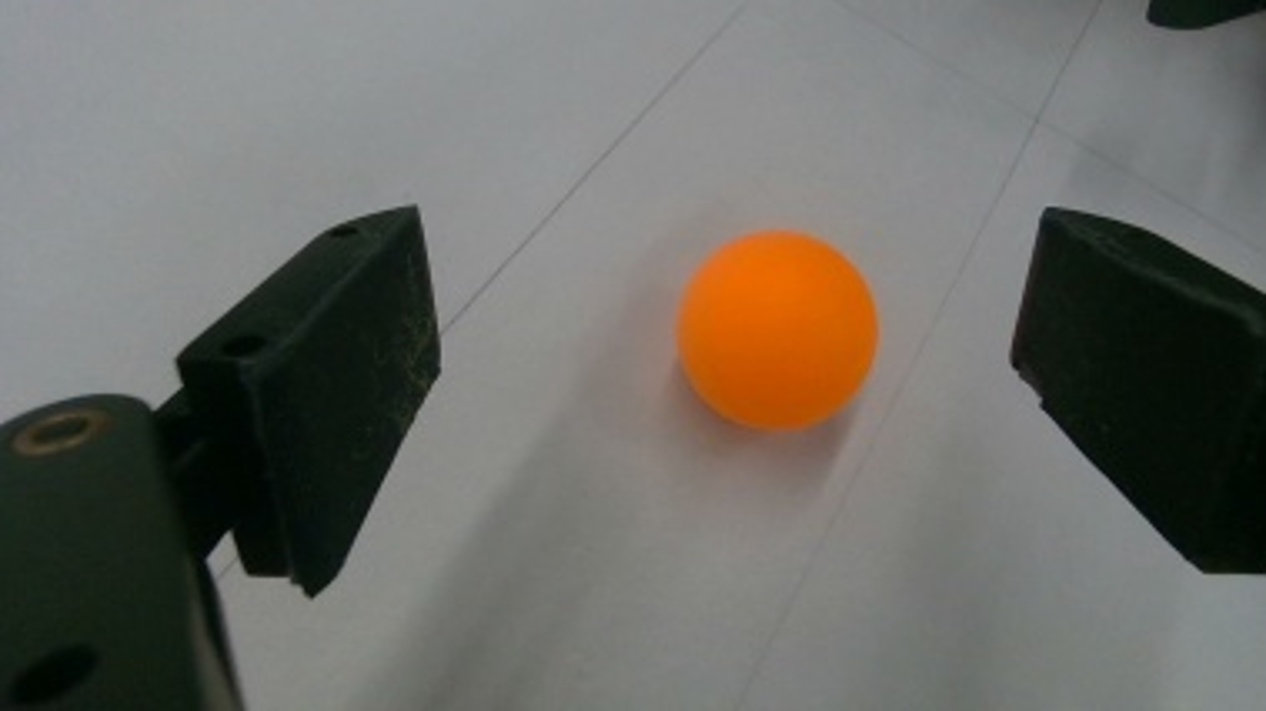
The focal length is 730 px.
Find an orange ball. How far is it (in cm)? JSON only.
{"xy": [776, 322], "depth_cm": 13.1}
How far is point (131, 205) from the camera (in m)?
0.158
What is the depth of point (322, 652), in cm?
12.7
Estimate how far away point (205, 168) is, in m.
0.165
